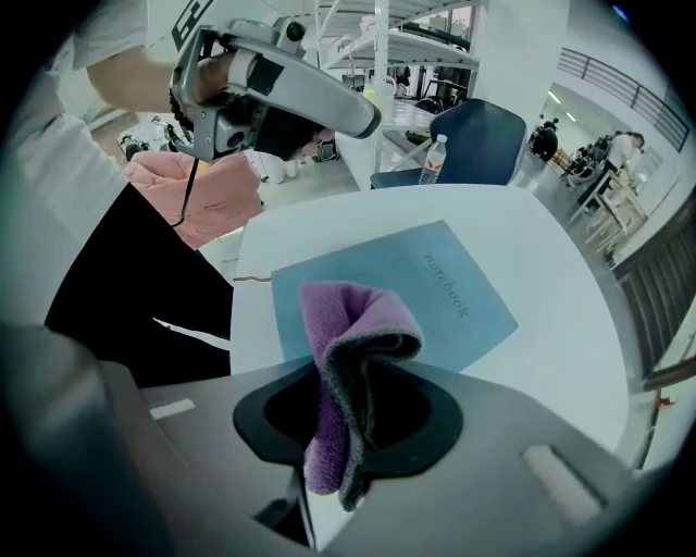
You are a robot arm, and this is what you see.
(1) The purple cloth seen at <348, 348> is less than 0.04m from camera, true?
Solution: no
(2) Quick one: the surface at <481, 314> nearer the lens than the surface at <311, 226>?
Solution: yes
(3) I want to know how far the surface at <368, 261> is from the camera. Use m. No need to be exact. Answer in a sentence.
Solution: The surface at <368, 261> has a depth from the camera of 0.16m.
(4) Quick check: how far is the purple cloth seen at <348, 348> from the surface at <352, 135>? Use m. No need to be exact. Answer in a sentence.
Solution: The distance from the purple cloth seen at <348, 348> to the surface at <352, 135> is 0.13m.
